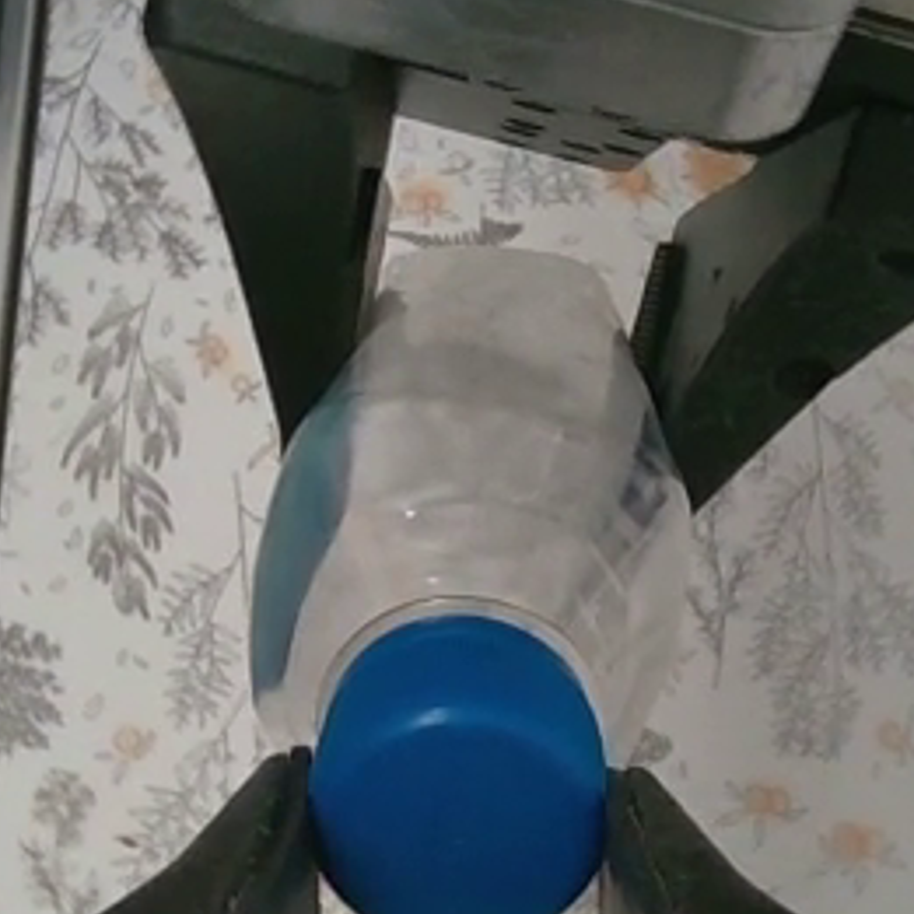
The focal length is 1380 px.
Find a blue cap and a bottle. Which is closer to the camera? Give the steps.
Blue cap: at (457, 761), depth ≈ 13.1 cm
Bottle: at (471, 551), depth ≈ 15.7 cm
Depths: 13.1 < 15.7
Closer: blue cap
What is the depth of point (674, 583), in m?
0.174
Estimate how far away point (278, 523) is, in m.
0.177
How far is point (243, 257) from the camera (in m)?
0.175
